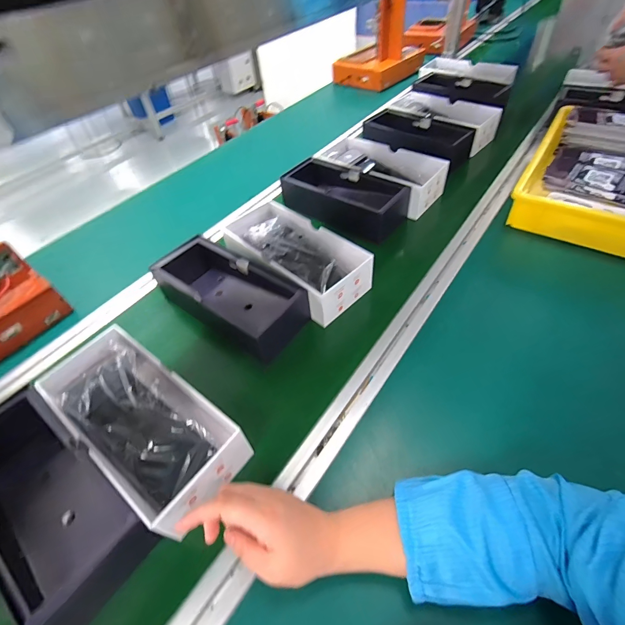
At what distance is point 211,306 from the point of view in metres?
0.516

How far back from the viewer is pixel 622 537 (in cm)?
24.4

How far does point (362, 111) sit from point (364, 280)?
96.1 cm

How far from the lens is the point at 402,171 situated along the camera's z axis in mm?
770

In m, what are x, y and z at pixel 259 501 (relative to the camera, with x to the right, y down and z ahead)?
(-0.049, 0.175, 0.319)

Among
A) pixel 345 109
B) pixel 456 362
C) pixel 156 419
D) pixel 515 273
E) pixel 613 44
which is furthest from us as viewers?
pixel 345 109

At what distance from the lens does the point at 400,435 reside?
1.433 ft

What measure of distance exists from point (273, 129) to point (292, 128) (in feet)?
0.230

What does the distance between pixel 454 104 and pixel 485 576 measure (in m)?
1.000

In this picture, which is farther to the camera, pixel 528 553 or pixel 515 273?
pixel 515 273

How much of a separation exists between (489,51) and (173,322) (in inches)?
74.53

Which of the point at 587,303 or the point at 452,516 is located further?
the point at 587,303

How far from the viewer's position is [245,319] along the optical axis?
534mm

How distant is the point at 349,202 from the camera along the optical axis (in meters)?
0.650

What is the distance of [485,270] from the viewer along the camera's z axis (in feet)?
1.894

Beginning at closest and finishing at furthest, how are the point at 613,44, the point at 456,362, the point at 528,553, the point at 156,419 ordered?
1. the point at 528,553
2. the point at 156,419
3. the point at 456,362
4. the point at 613,44

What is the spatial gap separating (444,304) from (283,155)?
1.027 meters

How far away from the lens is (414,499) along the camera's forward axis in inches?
13.06

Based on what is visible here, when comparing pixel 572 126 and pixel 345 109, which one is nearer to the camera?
pixel 572 126

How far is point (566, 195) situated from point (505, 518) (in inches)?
26.01

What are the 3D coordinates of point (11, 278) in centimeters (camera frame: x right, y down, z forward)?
(-48.5, -5.5, 55.6)

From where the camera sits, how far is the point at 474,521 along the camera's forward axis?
1.000 ft

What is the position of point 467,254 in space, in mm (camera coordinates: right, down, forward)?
(279, -104, 620)
